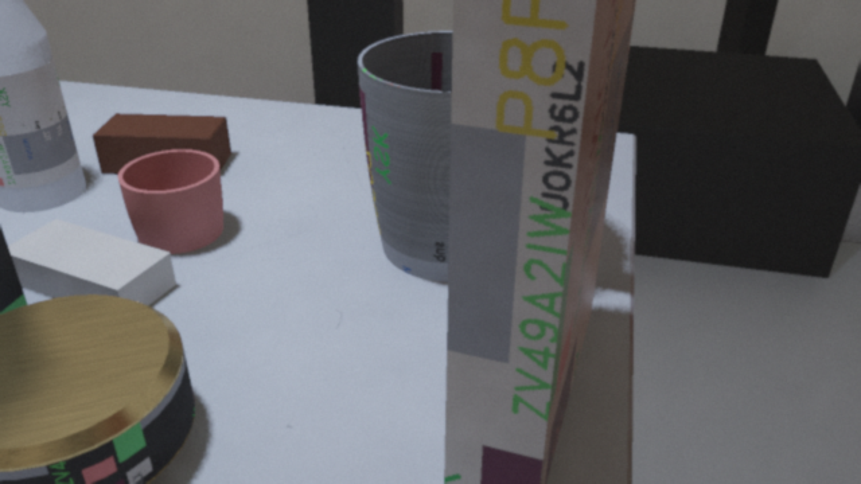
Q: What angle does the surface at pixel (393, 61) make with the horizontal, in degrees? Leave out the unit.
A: 89
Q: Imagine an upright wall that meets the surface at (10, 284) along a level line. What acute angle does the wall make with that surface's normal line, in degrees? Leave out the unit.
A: 90
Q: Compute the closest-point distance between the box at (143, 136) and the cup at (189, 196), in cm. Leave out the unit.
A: 3.7
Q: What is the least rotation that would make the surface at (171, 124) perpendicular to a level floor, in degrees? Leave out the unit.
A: 90
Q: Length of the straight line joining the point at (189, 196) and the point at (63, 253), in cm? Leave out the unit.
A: 6.0
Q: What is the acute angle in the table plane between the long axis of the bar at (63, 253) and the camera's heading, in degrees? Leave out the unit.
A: 65
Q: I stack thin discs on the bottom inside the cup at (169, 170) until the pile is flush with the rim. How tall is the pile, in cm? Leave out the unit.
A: 3.3
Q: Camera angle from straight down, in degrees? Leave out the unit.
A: 58
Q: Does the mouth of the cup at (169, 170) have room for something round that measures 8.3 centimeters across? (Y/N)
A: N
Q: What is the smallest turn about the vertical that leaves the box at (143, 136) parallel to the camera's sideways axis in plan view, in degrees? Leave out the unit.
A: 4
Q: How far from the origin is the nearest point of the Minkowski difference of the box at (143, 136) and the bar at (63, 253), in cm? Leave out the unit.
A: 8.1
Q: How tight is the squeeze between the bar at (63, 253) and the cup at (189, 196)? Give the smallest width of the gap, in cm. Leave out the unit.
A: 1.5
